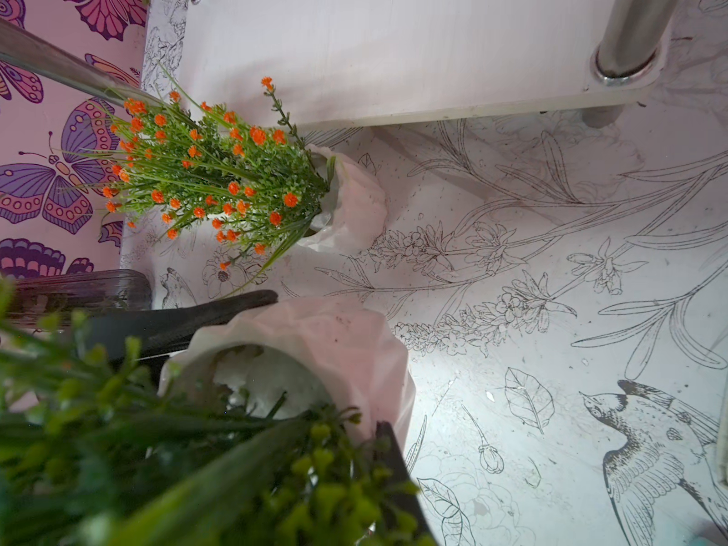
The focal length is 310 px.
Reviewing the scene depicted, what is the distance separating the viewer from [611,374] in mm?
228

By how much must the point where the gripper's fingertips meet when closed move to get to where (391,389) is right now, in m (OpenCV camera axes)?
(0.011, -0.009, 0.019)

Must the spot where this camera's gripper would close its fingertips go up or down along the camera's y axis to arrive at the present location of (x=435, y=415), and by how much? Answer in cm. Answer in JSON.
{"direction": "down", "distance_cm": 7.5}

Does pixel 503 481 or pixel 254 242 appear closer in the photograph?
pixel 254 242

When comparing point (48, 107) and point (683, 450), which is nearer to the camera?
point (683, 450)

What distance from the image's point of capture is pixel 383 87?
25.6cm

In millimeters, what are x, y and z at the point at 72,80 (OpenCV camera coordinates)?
(-299, -184, 306)

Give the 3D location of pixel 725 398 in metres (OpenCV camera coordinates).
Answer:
(0.229, 0.074, 0.199)

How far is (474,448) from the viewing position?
27.3 centimetres

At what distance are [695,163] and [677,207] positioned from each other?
0.094 feet

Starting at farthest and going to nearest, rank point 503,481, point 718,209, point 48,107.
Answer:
1. point 48,107
2. point 503,481
3. point 718,209

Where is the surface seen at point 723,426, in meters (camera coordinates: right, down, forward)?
(0.226, 0.090, 0.197)

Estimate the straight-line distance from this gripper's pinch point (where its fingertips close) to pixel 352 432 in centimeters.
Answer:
0.8

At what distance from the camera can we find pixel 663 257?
21.5 centimetres

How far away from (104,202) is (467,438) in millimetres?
804

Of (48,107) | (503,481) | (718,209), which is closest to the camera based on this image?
(718,209)

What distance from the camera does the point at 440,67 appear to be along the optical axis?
23.2 centimetres

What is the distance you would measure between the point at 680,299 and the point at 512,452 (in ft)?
0.52

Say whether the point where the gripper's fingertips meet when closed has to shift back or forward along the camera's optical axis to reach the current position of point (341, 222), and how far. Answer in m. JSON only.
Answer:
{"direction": "forward", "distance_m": 0.168}

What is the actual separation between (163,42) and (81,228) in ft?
1.27

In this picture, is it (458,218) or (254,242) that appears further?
(458,218)

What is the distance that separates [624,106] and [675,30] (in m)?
0.05

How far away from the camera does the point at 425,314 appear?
11.76 inches

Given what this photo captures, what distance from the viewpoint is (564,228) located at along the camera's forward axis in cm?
24.4

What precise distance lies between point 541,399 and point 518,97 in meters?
0.21

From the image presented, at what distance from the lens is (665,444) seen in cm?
21.2

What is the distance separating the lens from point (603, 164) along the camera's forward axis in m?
0.23
